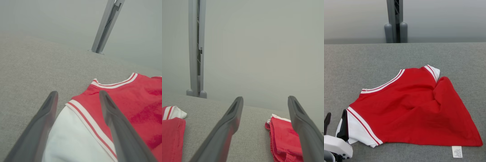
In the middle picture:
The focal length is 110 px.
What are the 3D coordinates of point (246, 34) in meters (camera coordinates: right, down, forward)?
(0.019, -0.248, 0.597)

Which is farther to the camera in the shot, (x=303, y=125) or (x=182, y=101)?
(x=182, y=101)

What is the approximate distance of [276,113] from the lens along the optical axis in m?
0.416

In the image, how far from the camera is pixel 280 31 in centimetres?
56.6

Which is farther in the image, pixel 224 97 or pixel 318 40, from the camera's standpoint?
pixel 224 97

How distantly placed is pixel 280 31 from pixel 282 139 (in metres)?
0.525

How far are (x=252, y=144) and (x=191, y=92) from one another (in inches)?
23.41

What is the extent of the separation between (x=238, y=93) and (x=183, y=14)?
50.4cm

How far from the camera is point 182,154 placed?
9.05 inches

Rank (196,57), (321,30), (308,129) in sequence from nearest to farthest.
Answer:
(308,129)
(321,30)
(196,57)

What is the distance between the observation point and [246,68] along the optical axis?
66.2 cm

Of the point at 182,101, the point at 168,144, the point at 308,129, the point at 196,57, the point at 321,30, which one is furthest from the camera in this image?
the point at 196,57

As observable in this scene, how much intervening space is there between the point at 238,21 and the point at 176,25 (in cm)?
31.4

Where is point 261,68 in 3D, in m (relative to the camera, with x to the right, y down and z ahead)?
(0.109, -0.075, 0.650)

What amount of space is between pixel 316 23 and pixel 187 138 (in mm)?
712

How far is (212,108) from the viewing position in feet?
1.288

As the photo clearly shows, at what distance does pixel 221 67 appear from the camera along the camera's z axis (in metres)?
0.680

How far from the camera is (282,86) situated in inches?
26.46

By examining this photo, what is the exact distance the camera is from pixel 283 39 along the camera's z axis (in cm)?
57.9

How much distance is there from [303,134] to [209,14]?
67.2 cm

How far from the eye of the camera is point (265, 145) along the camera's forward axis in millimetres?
267

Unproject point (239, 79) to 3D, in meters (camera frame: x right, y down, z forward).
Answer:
(-0.020, -0.009, 0.692)
